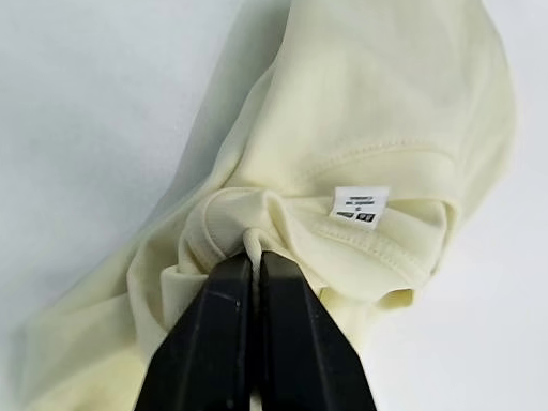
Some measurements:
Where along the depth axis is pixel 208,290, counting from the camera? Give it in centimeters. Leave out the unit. 6.8
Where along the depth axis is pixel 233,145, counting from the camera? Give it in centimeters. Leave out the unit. 12.1
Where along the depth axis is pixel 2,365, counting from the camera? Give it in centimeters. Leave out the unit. 8.6
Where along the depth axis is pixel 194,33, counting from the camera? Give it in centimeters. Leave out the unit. 13.3
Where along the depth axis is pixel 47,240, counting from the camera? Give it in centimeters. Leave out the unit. 9.7
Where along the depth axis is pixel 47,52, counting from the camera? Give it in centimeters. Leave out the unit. 10.3
